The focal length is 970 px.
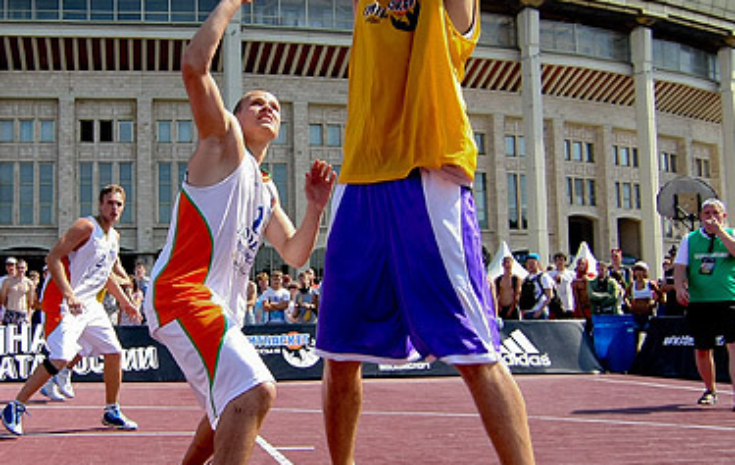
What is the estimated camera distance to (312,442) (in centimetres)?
740

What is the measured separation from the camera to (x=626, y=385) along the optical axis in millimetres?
14748

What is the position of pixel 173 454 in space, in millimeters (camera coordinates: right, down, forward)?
(-1356, 1547, 6687)

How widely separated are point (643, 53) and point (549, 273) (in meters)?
29.1

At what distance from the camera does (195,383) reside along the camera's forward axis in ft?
13.1

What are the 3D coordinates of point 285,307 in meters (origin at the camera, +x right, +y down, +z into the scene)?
(-1.86, 1.66, 21.67)

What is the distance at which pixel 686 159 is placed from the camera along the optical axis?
2055 inches

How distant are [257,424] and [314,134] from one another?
3928 centimetres

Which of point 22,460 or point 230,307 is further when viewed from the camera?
point 22,460

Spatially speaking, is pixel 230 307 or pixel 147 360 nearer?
pixel 230 307

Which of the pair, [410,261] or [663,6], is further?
[663,6]

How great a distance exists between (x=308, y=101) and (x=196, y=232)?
38.7 m

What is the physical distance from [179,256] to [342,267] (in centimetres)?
95

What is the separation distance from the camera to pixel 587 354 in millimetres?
18146

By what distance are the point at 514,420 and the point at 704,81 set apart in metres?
51.0

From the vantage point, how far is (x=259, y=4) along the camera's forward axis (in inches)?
1617

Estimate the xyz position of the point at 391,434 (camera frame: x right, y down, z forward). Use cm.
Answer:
(17, 166, 818)

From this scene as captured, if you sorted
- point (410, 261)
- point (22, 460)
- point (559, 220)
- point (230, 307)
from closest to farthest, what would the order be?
point (410, 261) → point (230, 307) → point (22, 460) → point (559, 220)

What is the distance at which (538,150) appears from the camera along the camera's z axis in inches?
1772

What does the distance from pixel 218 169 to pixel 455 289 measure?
52.3 inches

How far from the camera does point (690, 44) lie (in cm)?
5145

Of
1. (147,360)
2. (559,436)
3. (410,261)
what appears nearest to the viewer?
(410,261)

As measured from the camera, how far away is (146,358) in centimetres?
1593
